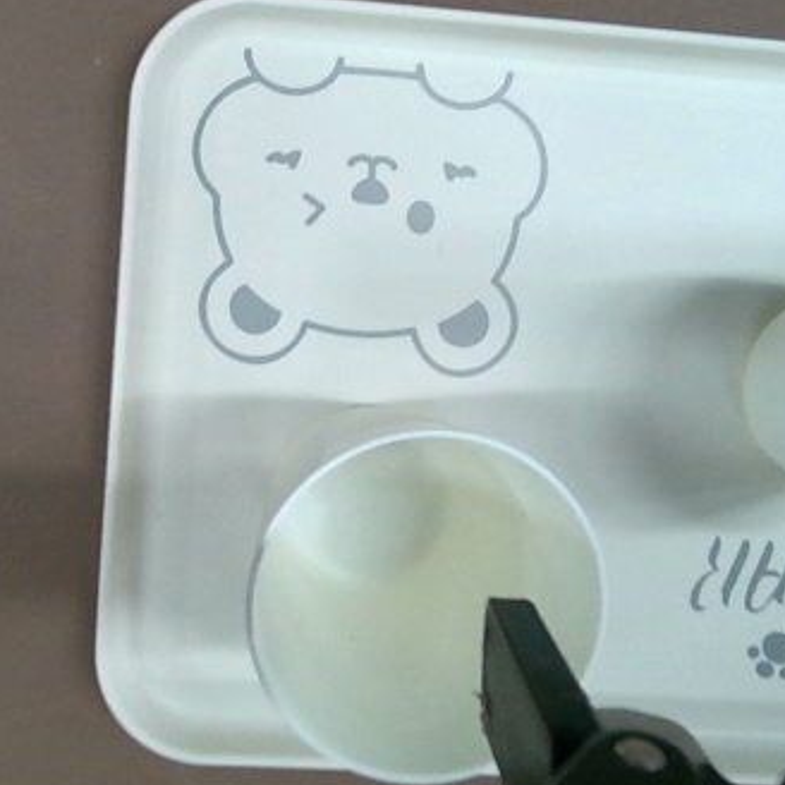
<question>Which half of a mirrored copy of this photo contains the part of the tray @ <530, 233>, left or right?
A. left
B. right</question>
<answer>A</answer>
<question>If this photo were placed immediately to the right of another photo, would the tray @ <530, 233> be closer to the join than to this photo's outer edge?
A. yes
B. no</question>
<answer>B</answer>
